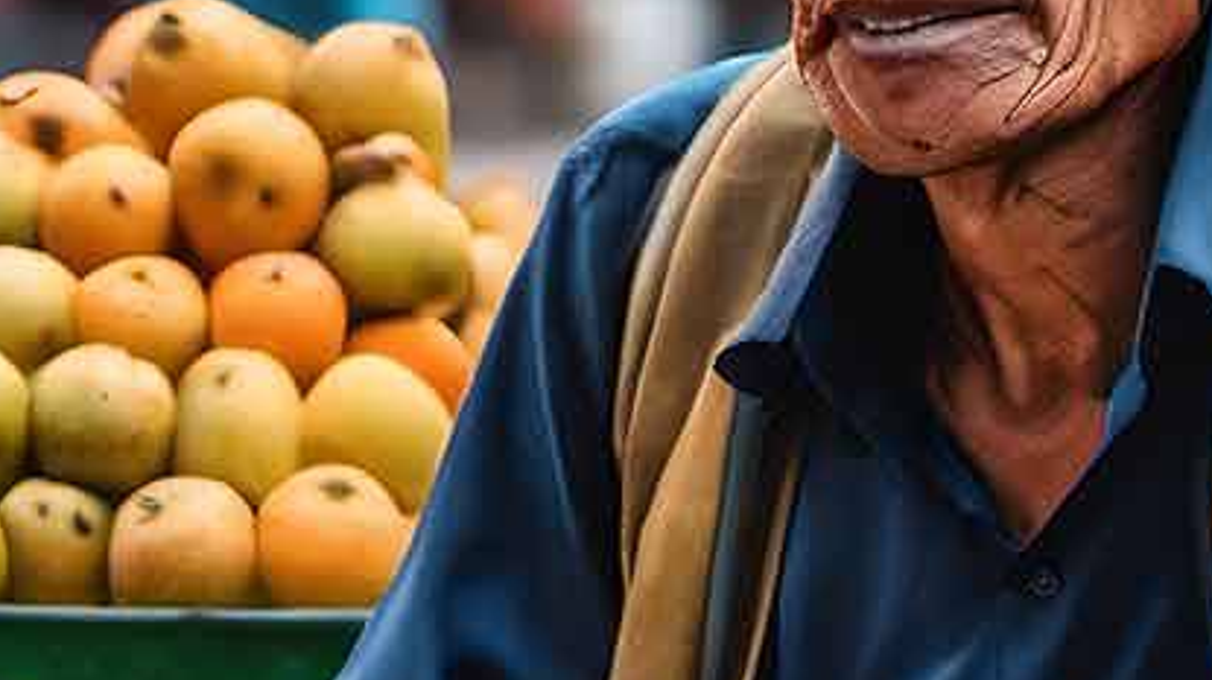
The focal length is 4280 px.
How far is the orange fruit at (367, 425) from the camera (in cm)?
361.1
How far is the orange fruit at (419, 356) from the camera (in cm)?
370.5
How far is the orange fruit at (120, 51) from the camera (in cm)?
386.5
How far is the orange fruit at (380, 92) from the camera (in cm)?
382.8
